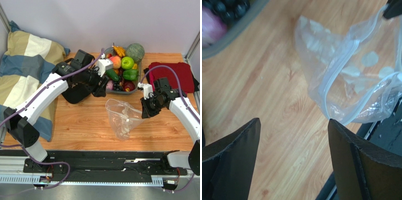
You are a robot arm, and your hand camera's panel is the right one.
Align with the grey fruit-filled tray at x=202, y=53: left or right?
Easy: left.
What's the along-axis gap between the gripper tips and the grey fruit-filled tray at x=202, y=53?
14.1 centimeters more.
